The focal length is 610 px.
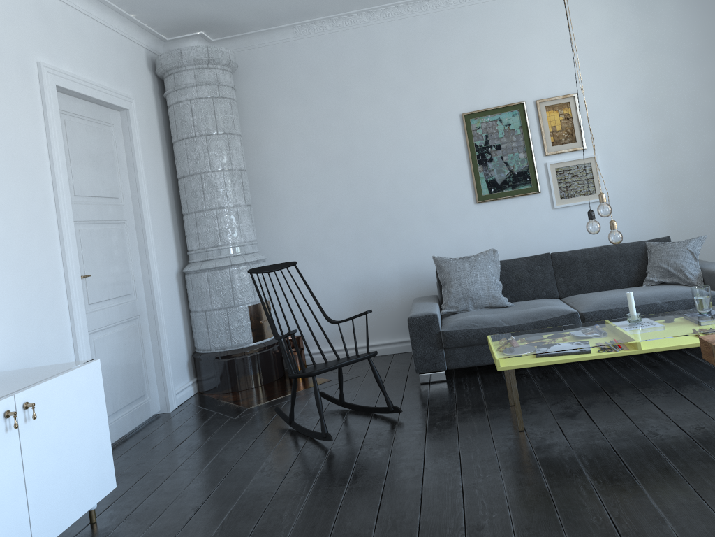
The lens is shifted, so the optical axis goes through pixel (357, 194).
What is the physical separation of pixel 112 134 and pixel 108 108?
202 mm

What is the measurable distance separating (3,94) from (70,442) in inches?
76.8

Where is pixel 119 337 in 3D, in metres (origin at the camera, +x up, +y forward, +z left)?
(-0.99, 4.29, 1.66)

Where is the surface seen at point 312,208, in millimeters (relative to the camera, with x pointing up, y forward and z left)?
(-126, 5674, 416)

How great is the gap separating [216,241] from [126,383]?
1.33 m

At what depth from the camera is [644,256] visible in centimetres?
487

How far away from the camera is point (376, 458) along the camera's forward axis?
311 cm

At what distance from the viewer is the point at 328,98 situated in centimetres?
569

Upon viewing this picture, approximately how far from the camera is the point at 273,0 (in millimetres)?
5019

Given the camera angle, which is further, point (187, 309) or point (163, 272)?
point (187, 309)

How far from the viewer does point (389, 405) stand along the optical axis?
3722 mm

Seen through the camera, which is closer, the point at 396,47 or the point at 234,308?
the point at 234,308

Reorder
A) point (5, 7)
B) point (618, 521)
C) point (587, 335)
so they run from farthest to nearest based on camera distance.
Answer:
1. point (587, 335)
2. point (5, 7)
3. point (618, 521)

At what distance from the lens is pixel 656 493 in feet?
7.61

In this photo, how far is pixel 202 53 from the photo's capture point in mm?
5202

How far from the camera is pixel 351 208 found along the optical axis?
221 inches

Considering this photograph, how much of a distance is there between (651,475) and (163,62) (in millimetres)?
4566

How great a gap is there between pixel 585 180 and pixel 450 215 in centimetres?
120

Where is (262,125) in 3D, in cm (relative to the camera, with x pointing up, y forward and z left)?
(65, 577, 89)

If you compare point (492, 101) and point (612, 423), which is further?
point (492, 101)

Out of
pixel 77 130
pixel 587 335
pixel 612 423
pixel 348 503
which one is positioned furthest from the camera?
pixel 587 335

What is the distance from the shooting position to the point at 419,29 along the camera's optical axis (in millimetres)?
5593

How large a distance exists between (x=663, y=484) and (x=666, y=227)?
3.32 metres
